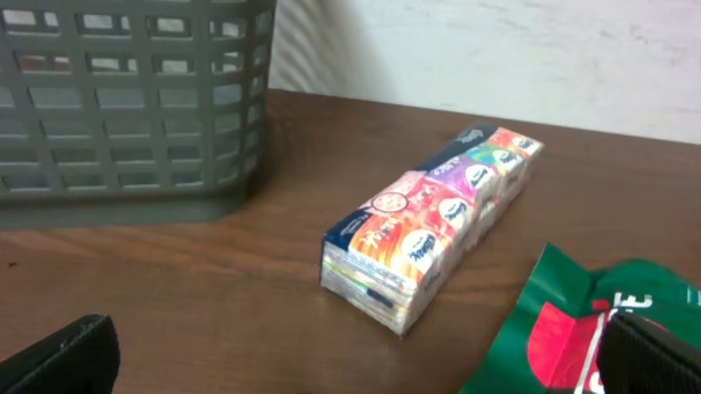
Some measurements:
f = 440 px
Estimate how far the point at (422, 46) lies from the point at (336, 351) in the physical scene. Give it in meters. 0.421 meters
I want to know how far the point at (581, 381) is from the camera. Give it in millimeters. 221 millimeters
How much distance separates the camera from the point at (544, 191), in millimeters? 468 millimeters
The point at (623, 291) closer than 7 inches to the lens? nope
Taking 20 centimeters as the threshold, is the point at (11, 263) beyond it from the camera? yep
